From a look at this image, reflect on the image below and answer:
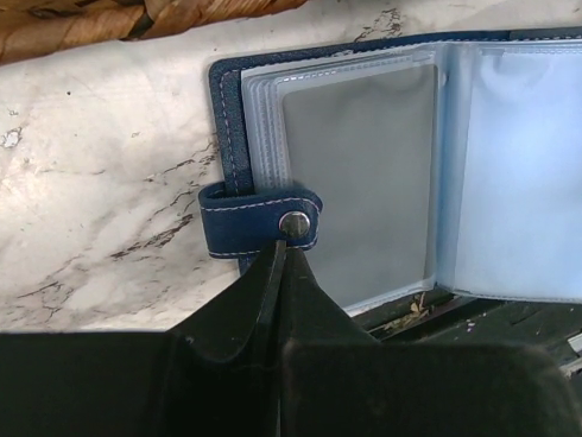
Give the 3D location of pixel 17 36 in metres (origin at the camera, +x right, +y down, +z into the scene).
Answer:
(-0.036, -0.024, 0.061)

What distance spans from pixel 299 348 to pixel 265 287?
0.238ft

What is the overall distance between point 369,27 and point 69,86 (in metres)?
0.094

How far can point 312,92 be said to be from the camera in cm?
14.2

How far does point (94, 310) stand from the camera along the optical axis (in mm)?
168

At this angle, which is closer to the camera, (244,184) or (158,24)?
(158,24)

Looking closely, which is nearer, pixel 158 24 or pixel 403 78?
pixel 158 24

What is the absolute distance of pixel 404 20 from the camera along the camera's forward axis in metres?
0.150

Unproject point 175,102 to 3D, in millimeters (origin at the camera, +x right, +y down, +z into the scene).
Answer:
(-36, -36, 143)

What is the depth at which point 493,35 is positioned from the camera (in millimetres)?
155

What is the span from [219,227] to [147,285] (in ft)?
0.138

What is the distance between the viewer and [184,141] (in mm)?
149

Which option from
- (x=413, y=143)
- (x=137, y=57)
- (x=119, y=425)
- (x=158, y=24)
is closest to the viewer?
(x=119, y=425)

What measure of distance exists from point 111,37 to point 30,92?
8.3 centimetres

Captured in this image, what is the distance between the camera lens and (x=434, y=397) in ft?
0.101

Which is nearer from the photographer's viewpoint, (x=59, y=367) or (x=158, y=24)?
(x=59, y=367)

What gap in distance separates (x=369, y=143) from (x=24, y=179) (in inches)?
4.29

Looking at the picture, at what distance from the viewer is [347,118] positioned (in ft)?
0.489

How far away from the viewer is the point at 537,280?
174mm

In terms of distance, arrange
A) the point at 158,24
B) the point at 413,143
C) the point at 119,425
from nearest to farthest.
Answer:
the point at 119,425
the point at 158,24
the point at 413,143

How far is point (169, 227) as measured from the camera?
0.161 m

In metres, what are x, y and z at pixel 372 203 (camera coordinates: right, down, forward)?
(0.029, -0.005, 0.165)

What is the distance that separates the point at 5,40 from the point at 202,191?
95 mm
